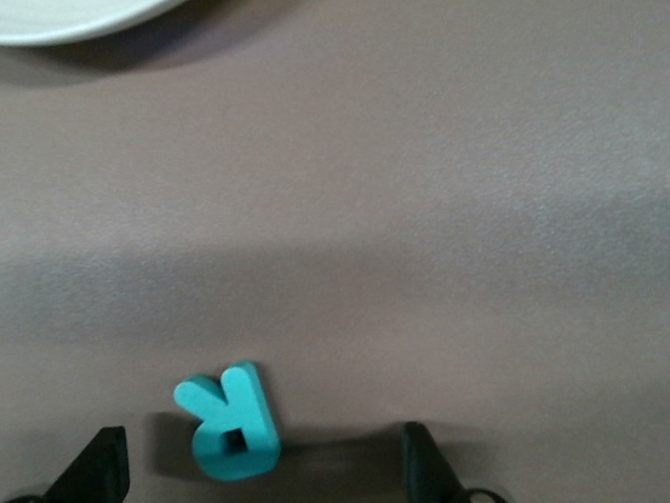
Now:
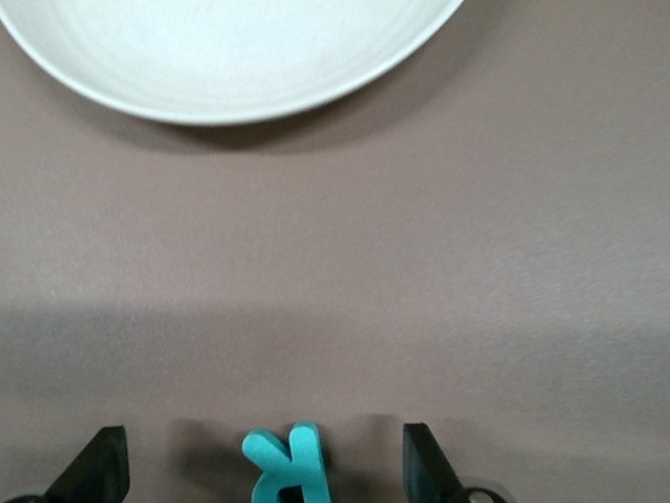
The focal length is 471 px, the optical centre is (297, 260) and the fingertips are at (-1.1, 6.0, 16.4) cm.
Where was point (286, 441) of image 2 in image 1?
[220, 384]
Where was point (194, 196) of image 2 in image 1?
[86, 132]
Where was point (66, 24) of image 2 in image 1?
out of view
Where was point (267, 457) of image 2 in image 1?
[201, 403]
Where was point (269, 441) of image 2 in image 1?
[202, 387]
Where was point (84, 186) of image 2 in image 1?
out of view
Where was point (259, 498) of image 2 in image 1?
[199, 446]
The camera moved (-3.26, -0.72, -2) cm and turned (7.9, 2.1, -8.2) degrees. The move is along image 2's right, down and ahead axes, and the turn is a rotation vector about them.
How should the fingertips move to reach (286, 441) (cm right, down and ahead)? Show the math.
Same point in image 1: (220, 384)
Lens distortion: small
Corrected for the turn = (220, 384) rotated by (-7.9, -2.1, 8.2) degrees = (176, 443)
Shift in x = 176 − 286 = -110 px
Pixels from centre = 176 − 297 = -121 px
Depth = (focal length × move right − pixels from centre × move ahead) / shift = (471 × (-3.26) − (-121) × (-2)) / (-110) = (-1535.46 − 242) / (-110) = -1777.46 / (-110) = 16.2 cm
Right of the camera = (x − centre x) × depth / focal length = (286 − 297) × 16.2 / 471 = -0.4 cm
Down from the camera = (y − centre y) × depth / focal length = (441 − 260) × 16.2 / 471 = 6.2 cm
From the fingertips = (right, down, depth) − fingertips = (-0.4, 6.2, 16.2) − (-1.1, 6.0, 16.4) = (0.7, 0.2, -0.2) cm
Between the fingers? yes
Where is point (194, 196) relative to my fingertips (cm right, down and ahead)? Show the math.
Same point in image 1: (86, 132)
Lens distortion: small
Corrected for the turn = (86, 132) rotated by (-7.9, -2.1, 8.2) degrees = (88, 169)
Shift in x = 88 − 194 = -106 px
Pixels from centre = 88 − 297 = -209 px
Depth = (focal length × move right − pixels from centre × move ahead) / shift = (471 × (-3.26) − (-209) × (-2)) / (-106) = (-1535.46 − 418) / (-106) = -1953.46 / (-106) = 18.4 cm
Right of the camera = (x − centre x) × depth / focal length = (194 − 297) × 18.4 / 471 = -4.0 cm
Down from the camera = (y − centre y) × depth / focal length = (196 − 260) × 18.4 / 471 = -2.5 cm
From the fingertips = (right, down, depth) − fingertips = (-4.0, -2.5, 18.4) − (-1.1, 6.0, 16.4) = (-2.9, -8.5, 2.0) cm
Between the fingers? no
